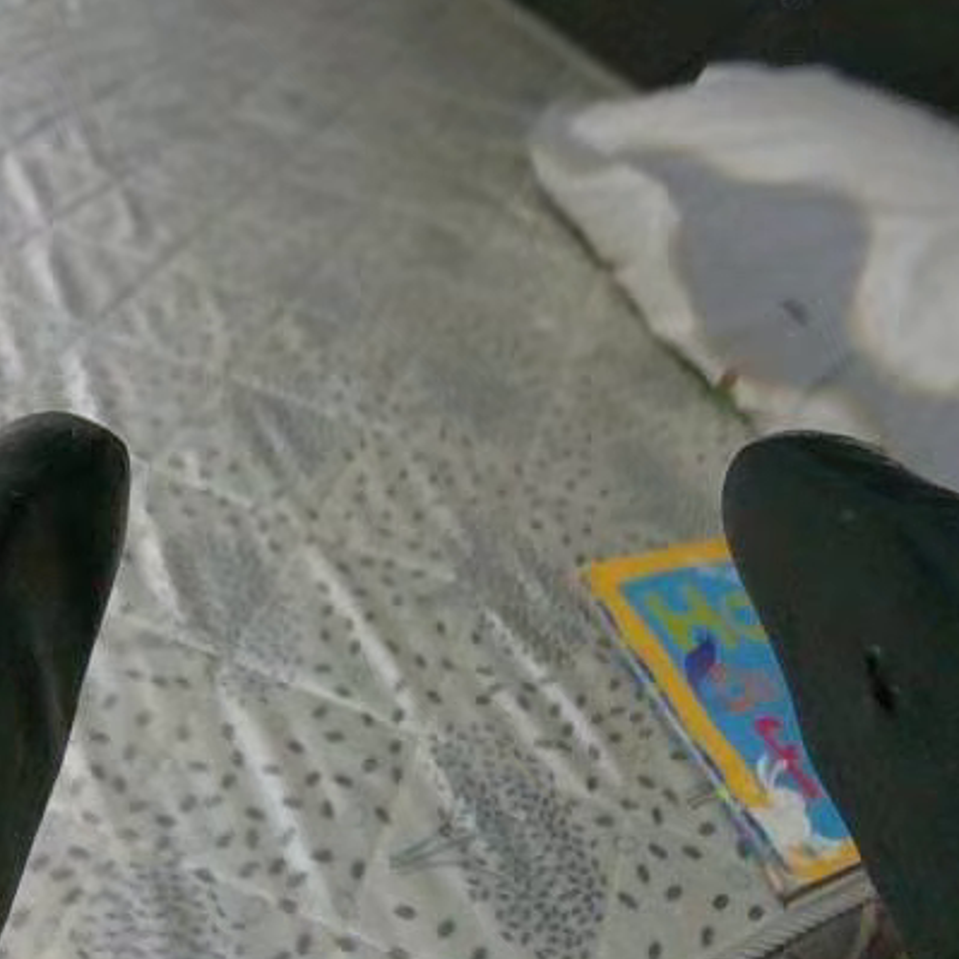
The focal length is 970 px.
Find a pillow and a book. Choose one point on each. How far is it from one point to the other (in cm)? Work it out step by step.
Pillow: at (871, 270), depth ≈ 62.0 cm
Book: at (678, 604), depth ≈ 54.6 cm
Gap across the image ≈ 24.8 cm
Depth gap = 62.0 - 54.6 = 7.4 cm
Distance = √(gap across the image² + depth gap²) = √(24.8² + 7.4²) = 25.9 cm
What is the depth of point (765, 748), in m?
0.483
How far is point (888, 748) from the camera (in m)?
0.077
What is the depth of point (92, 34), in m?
1.005
